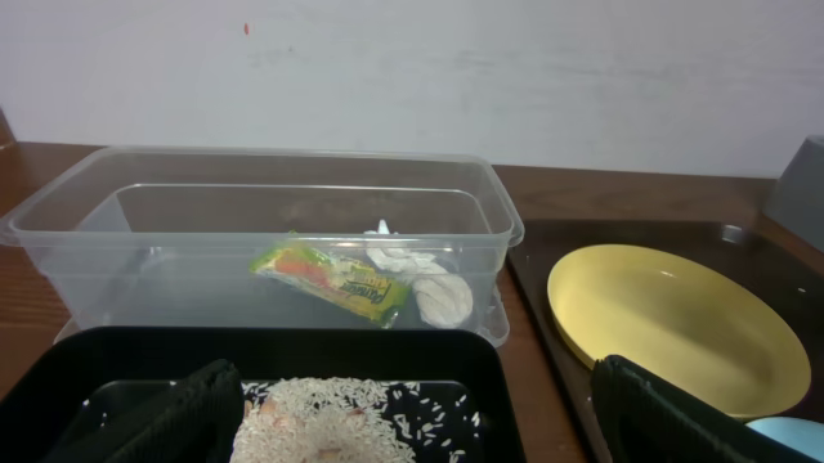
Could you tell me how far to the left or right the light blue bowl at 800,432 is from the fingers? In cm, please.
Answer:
Right 20.5 centimeters.
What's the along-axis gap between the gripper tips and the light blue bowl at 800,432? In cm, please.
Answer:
About 8.1 centimeters.
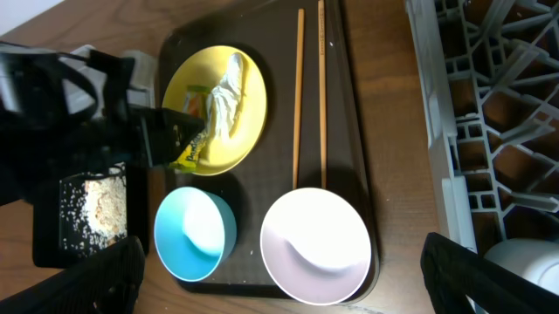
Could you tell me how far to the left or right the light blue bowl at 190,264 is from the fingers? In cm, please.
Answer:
Left 12.0 centimeters.
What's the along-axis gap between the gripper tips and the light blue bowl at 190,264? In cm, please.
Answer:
About 21.9 centimeters.
